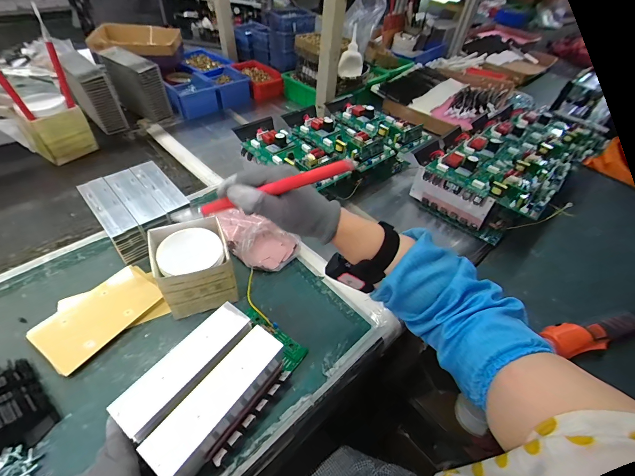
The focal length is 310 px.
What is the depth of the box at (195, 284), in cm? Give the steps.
Edge pixels: (178, 223), (204, 312)
Actual span ≈ 15.0 cm
Apparent span = √((204 − 178)² + (312 − 223)²) = 93 px
Distance = focal length × actual span ÷ apparent span = 310 × 15.0 ÷ 93 = 50.0 cm
